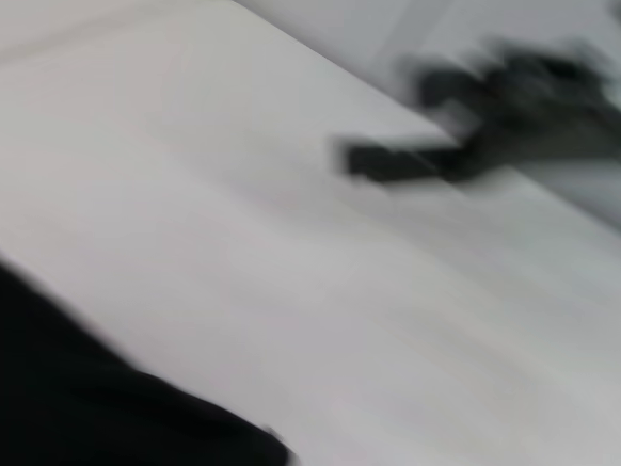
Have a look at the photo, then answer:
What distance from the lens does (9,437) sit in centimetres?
24.8

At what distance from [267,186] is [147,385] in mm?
198

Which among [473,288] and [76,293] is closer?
[76,293]

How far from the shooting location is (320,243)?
1.391 ft

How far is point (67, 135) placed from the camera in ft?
1.283

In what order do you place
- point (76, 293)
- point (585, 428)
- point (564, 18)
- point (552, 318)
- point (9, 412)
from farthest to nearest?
point (564, 18) → point (552, 318) → point (585, 428) → point (76, 293) → point (9, 412)

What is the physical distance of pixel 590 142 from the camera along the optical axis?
12.61 inches

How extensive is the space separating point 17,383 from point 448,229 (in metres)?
0.339

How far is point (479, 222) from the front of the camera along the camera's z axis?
540 mm

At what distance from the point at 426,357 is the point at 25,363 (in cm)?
22.2

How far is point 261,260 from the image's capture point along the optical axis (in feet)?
1.270

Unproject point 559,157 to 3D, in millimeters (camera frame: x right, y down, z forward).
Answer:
(123, -37, 327)

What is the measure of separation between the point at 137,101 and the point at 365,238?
0.184 metres

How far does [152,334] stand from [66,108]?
17.8 cm

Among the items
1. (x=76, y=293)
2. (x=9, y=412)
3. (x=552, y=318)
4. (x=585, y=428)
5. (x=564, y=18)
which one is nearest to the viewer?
(x=9, y=412)

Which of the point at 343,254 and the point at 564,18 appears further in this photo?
the point at 564,18

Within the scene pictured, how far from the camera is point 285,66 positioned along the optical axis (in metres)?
0.596

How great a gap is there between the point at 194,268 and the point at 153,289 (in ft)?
0.103

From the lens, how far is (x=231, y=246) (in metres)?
0.383

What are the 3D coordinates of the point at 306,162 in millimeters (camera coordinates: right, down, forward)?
(-3, -53, 490)

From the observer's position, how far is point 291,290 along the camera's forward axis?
1.243 feet

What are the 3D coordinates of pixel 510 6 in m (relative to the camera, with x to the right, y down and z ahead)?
(0.175, -0.199, 0.582)

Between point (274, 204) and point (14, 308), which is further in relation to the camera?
point (274, 204)
